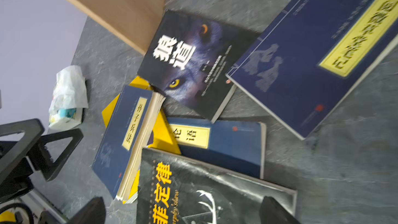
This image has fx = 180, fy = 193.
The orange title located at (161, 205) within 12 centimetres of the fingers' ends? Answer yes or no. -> no
